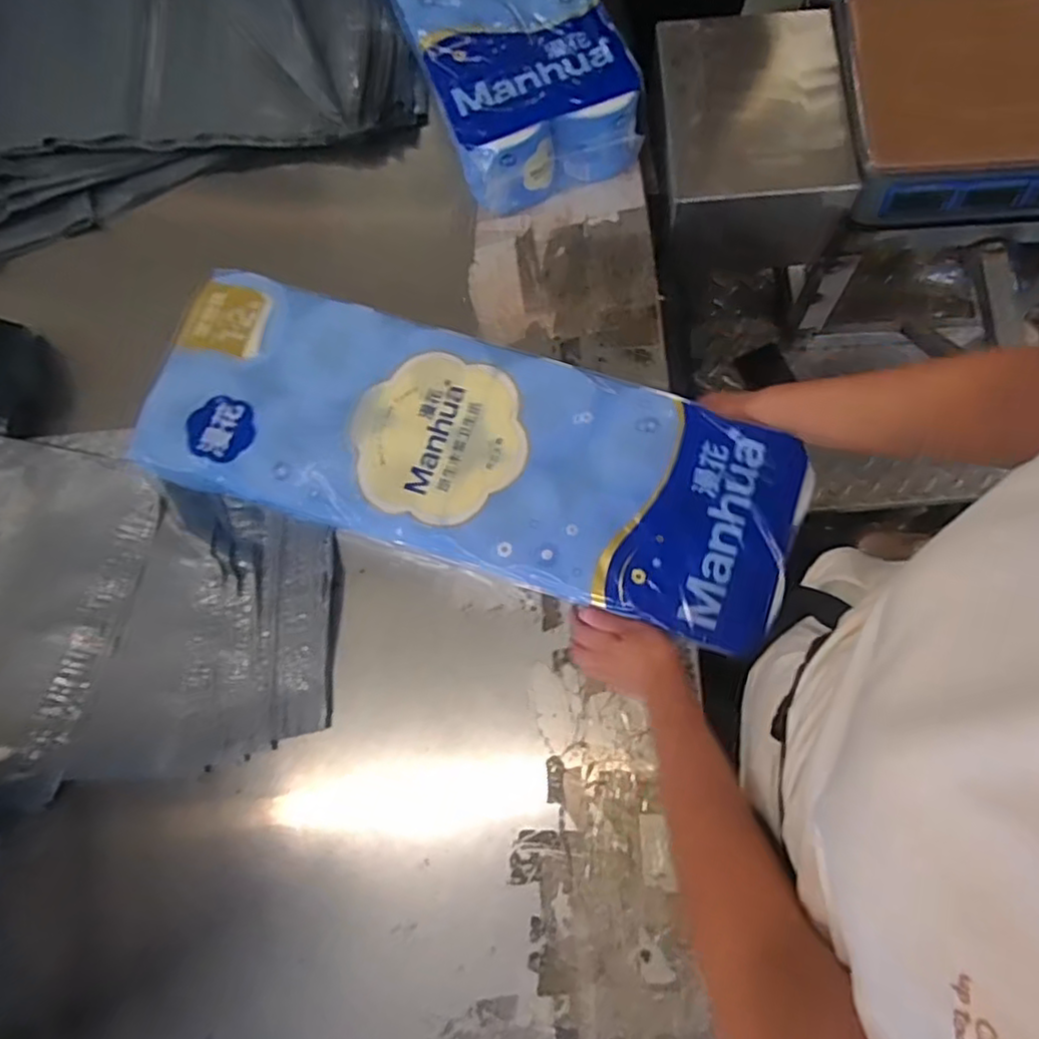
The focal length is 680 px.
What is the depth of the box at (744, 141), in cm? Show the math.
Edges: (761, 14), (759, 269)
Physical size ≈ 31.1 cm
Apparent size = √((761 − 759)² + (269 − 14)²) = 255 px
Depth = focal length × physical size ÷ apparent size = 680 × 31.1 ÷ 255 = 82.9 cm
